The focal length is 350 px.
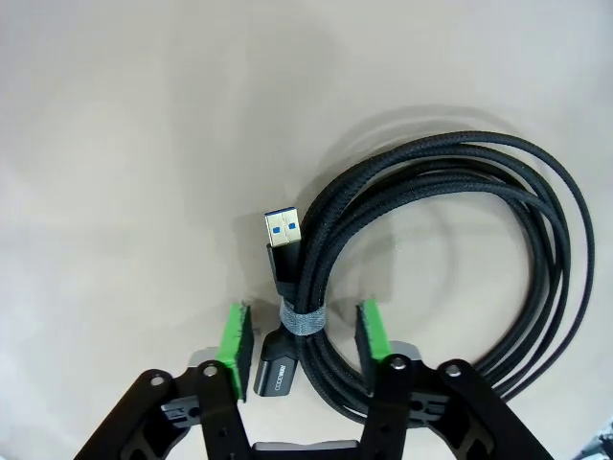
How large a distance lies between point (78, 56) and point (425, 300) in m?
0.195

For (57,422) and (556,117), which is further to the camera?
(57,422)

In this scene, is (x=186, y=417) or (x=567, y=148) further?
(x=567, y=148)

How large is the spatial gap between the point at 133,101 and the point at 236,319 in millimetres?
99

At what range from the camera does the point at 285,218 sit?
0.125 m

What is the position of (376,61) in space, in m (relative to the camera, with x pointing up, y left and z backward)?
(0.067, -0.028, -0.121)

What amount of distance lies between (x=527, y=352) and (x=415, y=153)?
13.2 centimetres

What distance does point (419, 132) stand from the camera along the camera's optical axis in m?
0.131

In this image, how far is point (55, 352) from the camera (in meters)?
0.163

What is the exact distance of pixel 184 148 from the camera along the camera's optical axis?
130mm

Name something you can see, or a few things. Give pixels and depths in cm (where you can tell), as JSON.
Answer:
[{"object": "blue-tongued USB plug", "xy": [278, 229], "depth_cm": 12.5}, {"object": "grey strap", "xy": [303, 322], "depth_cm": 13.4}, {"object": "coiled black cable", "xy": [431, 158]}]

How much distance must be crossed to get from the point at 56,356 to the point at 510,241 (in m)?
0.262

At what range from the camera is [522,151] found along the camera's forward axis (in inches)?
5.24

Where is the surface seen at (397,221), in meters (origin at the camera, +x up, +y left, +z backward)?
(0.006, -0.039, -0.143)

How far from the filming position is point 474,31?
11.6 centimetres

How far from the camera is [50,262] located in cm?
14.4

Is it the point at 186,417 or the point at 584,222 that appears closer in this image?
the point at 186,417

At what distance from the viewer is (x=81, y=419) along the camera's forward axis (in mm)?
184
